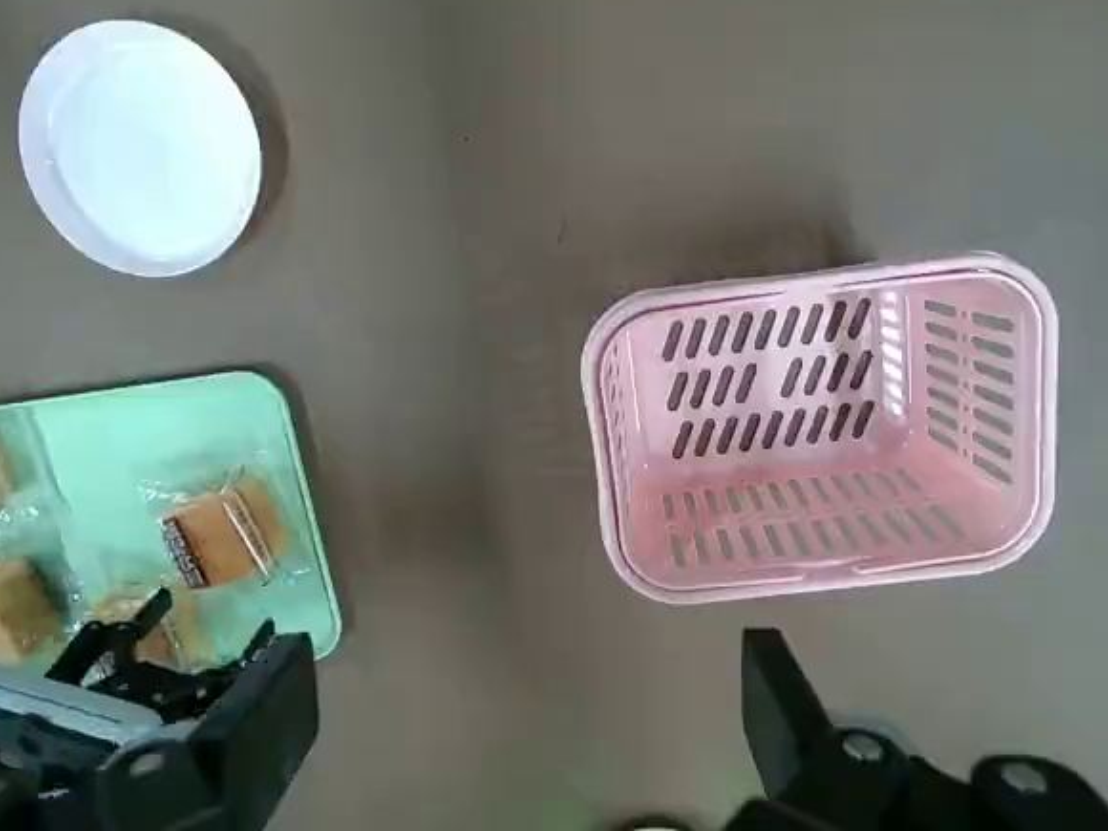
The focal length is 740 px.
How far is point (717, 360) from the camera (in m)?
0.583
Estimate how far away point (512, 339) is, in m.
0.589
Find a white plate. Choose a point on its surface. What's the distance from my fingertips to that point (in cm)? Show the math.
Where the fingertips would meet: pixel (534, 635), depth ≈ 15.6 cm
White plate: pixel (142, 157), depth ≈ 56.5 cm
Forward = object depth - fingertip depth = 56.5 - 15.6 = 40.9 cm
Right of the fingertips ≈ -32.5 cm
Down from the fingertips ≈ -22.3 cm
Total distance = √(forward² + right² + down²) = √(40.9² + (-32.5)² + (-22.3)²) = 56.8 cm
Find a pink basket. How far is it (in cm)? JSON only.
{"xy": [843, 428], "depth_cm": 59.3}
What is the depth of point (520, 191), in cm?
56.2
